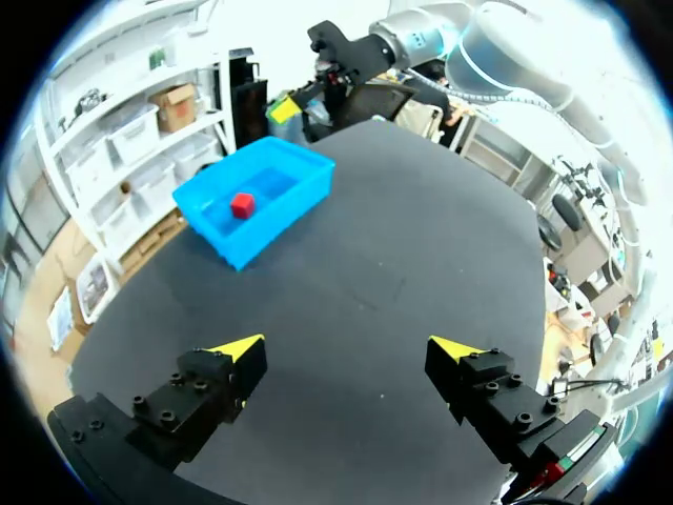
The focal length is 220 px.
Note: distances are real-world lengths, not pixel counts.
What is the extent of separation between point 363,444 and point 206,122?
5.064 ft

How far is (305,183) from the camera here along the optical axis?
30.5 cm

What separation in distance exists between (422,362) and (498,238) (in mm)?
360

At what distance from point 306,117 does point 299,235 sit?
44.95 inches

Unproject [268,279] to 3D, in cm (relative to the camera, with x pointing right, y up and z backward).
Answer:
(-10.4, -2.9, -28.5)

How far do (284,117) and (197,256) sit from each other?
24.2 cm

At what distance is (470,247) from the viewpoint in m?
0.389

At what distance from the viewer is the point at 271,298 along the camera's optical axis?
271 millimetres

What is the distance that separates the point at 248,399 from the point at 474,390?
233 mm

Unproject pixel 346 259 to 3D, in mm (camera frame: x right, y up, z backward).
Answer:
(1, -3, -326)

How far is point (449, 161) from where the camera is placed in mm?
604

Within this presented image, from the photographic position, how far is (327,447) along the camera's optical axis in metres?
0.176

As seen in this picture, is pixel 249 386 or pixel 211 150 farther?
pixel 211 150

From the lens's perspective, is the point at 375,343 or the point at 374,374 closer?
the point at 374,374

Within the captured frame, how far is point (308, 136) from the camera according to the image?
1218 mm

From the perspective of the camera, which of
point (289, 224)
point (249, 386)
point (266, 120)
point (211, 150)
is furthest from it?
point (266, 120)

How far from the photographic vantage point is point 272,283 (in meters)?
0.283

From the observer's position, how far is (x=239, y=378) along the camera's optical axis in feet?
0.245

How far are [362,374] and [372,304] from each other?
0.308 feet

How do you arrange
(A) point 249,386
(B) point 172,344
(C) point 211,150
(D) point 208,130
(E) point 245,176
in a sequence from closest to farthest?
(A) point 249,386, (B) point 172,344, (E) point 245,176, (C) point 211,150, (D) point 208,130

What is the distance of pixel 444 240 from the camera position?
38.6 centimetres

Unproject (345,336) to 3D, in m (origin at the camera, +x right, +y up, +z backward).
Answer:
(-0.001, -0.096, -0.259)

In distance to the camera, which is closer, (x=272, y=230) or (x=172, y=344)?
(x=172, y=344)
